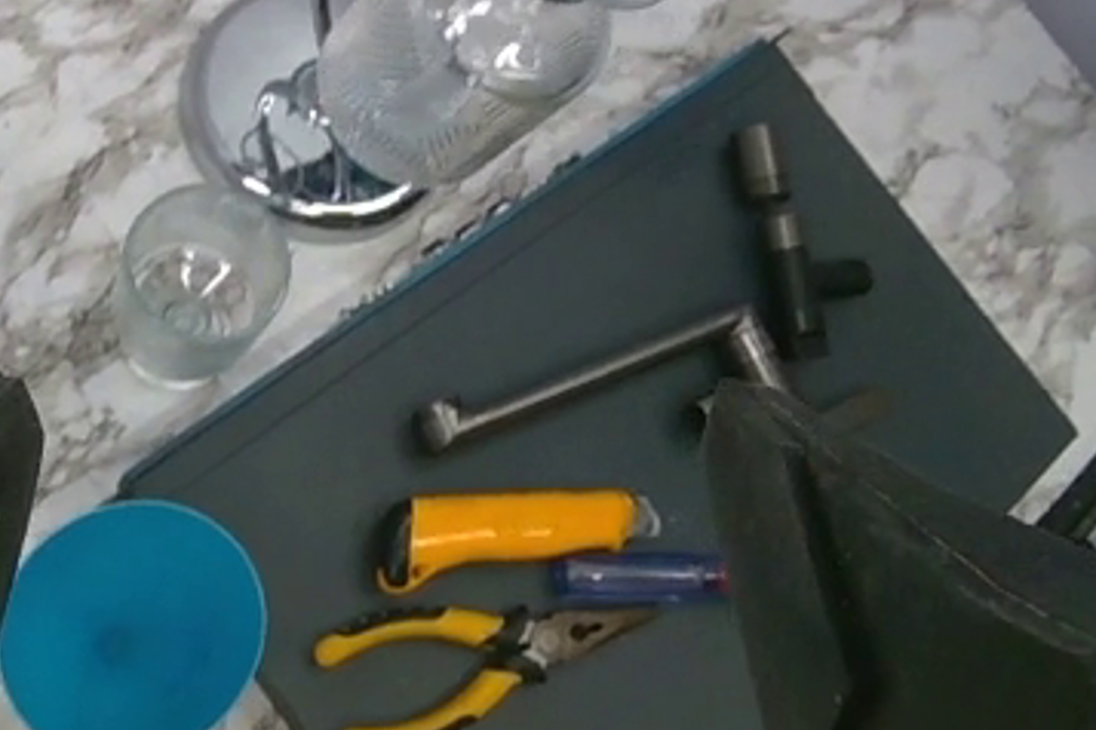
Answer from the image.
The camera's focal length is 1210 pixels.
If this photo were flipped top-to-bottom, on which side of centre would the small tumbler seen at (204, 271) be: right or left? Format: JSON
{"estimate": "left"}
Of left or right, which half of the picture contains the blue cup seen at (136, 624)? Format: JSON
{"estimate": "left"}
